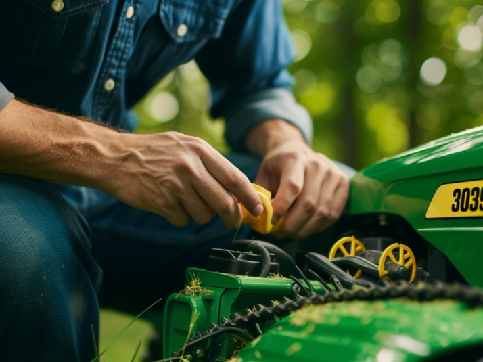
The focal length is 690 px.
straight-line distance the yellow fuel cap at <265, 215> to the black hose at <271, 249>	50 mm.
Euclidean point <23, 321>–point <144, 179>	184 mm.
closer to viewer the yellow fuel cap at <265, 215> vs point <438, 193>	Point <438, 193>.
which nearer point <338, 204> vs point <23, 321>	Point <23, 321>.
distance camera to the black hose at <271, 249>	708 mm.
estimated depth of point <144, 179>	715 mm.
